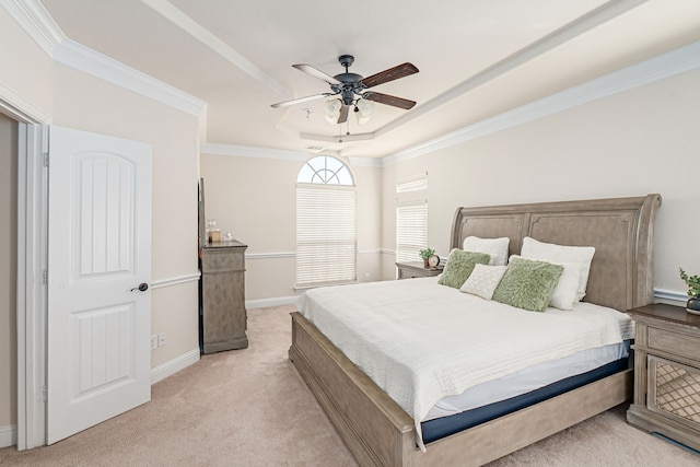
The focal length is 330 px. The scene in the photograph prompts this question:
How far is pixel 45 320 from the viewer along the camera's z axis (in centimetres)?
217

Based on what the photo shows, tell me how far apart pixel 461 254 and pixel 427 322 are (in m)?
1.59

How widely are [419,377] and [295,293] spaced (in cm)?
444

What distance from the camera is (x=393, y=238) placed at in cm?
627

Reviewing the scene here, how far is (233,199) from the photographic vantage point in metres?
5.35

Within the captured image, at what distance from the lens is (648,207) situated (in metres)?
2.57

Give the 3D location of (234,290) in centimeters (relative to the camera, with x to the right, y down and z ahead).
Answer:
(-131, 65, 379)

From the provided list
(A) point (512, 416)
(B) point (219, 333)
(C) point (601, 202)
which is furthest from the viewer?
(B) point (219, 333)

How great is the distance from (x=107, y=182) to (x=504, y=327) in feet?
9.71

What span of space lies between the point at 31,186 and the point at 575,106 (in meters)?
4.43

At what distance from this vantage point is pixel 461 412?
1.79 meters

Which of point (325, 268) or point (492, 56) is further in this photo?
point (325, 268)

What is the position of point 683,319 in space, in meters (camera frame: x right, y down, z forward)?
(2.11, 0.55, 2.12)

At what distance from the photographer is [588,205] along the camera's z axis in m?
2.99

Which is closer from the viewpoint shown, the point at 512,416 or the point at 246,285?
the point at 512,416

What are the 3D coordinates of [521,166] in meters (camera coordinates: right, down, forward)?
(1.92, -0.75, 3.75)

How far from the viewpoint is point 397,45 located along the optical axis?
2594 millimetres

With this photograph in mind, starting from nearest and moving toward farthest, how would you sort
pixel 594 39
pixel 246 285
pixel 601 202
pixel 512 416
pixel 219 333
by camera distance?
pixel 512 416
pixel 594 39
pixel 601 202
pixel 219 333
pixel 246 285

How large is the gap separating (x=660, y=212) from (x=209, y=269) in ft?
13.6

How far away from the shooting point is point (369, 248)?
659 cm

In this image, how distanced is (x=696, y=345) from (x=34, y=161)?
430 cm

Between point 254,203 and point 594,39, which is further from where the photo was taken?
point 254,203

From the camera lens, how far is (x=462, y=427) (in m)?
1.79
